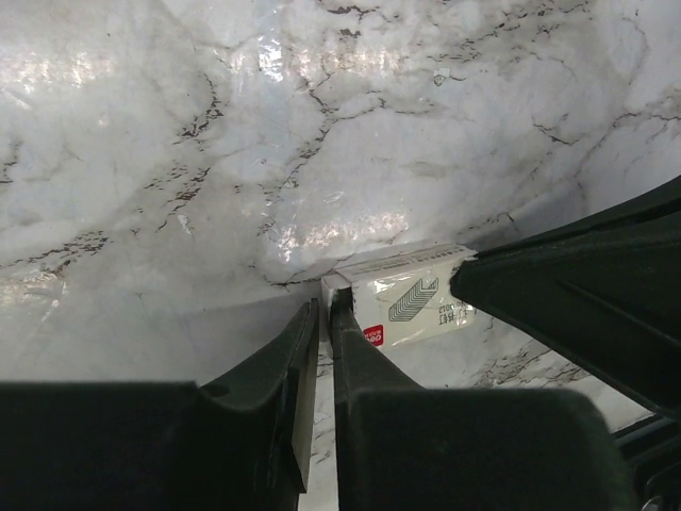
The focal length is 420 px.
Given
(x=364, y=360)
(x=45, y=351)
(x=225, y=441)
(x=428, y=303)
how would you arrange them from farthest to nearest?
(x=428, y=303) → (x=45, y=351) → (x=364, y=360) → (x=225, y=441)

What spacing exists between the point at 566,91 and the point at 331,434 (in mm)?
176

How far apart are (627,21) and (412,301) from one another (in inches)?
5.99

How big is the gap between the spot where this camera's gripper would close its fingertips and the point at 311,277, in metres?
0.014

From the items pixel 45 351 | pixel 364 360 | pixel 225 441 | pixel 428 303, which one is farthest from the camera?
pixel 428 303

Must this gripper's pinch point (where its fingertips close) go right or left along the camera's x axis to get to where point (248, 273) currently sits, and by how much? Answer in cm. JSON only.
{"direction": "left", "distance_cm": 2.6}

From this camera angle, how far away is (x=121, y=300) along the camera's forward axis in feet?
0.421

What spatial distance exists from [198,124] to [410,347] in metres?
0.121

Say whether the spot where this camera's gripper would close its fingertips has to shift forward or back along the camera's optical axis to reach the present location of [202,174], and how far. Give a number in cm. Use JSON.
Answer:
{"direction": "back", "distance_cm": 2.2}

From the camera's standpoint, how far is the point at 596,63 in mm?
176

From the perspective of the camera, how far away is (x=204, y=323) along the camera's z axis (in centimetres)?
14.1

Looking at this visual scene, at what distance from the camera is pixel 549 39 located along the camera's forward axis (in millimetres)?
163

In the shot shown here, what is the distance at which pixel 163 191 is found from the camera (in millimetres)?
124

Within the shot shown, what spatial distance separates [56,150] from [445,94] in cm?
12.5

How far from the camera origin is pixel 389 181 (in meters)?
0.153

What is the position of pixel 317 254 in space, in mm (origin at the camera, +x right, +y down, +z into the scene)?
(-9, -2, 150)

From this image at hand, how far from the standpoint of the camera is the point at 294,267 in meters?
0.148

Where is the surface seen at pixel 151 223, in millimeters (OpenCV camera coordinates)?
(-58, -11, 125)

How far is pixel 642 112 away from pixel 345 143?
0.503ft

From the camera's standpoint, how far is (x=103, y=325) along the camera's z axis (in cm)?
12.8

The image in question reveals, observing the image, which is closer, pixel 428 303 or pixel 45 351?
pixel 45 351

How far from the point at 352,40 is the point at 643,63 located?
144 mm

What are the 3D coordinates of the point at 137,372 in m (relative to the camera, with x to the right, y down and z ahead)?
(-0.068, 0.037, 0.137)

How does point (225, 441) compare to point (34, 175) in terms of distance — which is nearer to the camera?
point (225, 441)

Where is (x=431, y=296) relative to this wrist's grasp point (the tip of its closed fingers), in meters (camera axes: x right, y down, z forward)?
(0.040, -0.005, 0.008)

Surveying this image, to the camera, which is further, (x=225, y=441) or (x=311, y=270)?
(x=311, y=270)

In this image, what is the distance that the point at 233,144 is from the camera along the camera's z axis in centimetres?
12.8
